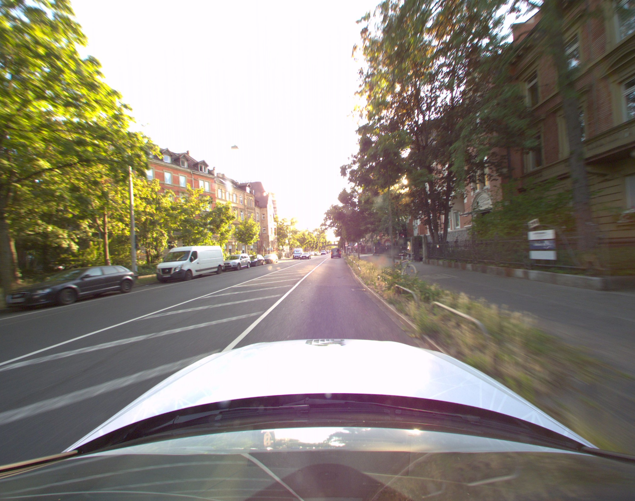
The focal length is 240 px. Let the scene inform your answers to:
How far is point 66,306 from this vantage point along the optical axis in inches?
337

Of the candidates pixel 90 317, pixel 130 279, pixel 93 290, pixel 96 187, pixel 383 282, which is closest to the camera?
pixel 90 317

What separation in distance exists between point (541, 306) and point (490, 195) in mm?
14424

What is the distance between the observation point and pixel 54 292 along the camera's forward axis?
883 cm

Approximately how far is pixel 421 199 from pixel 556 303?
10322 mm

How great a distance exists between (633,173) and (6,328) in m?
20.7

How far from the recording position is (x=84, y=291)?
9.85 metres

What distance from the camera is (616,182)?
9779mm

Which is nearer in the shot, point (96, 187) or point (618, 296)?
point (618, 296)

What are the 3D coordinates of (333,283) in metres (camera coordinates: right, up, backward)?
(0.54, -1.61, -11.33)

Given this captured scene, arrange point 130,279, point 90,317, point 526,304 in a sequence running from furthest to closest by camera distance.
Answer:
1. point 130,279
2. point 90,317
3. point 526,304

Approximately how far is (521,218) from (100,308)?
17.5 meters

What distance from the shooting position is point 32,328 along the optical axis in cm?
548

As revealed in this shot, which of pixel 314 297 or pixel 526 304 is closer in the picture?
pixel 526 304

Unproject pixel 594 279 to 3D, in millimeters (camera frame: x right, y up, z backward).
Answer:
(6247, -689, -5440)

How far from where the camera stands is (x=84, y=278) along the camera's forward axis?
9920 millimetres

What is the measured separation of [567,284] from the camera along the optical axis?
6.08 m

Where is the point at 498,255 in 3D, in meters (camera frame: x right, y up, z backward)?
(7.34, -0.25, -9.87)

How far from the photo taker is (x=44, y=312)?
763 centimetres

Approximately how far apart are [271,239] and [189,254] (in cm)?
4875

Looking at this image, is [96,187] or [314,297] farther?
[96,187]

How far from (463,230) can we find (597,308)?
2034 centimetres

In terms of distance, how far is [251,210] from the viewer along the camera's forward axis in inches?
2244
